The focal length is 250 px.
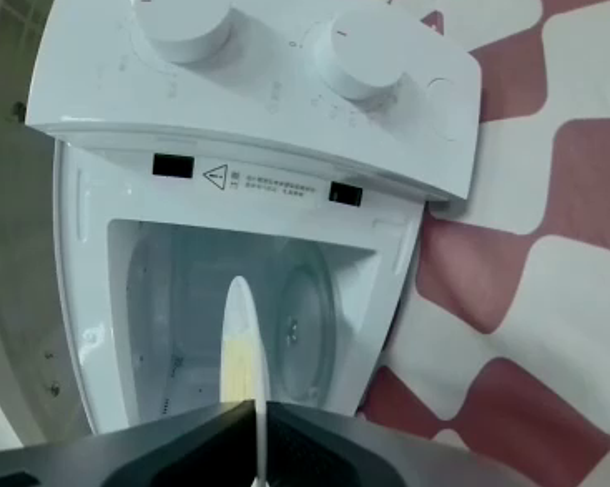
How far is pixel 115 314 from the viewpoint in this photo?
0.428 ft

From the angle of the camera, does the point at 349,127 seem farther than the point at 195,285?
No

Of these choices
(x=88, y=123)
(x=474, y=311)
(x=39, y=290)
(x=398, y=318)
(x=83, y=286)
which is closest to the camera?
(x=88, y=123)

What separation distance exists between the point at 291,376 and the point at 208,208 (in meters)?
0.248

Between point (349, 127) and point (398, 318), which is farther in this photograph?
point (398, 318)

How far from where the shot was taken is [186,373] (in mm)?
370

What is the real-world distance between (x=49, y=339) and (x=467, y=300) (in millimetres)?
4289

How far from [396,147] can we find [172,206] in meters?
0.125

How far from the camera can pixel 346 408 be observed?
20.5cm

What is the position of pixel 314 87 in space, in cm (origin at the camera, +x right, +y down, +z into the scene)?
(0.6, -7.1, 10.9)

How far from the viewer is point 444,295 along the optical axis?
174 millimetres

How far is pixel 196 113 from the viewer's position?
97 millimetres

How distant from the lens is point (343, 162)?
12.6 centimetres

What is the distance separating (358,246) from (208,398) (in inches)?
14.17

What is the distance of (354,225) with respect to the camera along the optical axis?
0.167 meters

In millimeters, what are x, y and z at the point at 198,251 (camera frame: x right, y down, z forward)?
(-171, 11, 383)

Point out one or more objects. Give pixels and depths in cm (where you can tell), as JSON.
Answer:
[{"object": "plate", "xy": [238, 344]}, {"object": "microwave", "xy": [248, 78], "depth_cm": 10.0}]

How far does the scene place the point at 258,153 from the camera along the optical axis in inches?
4.87
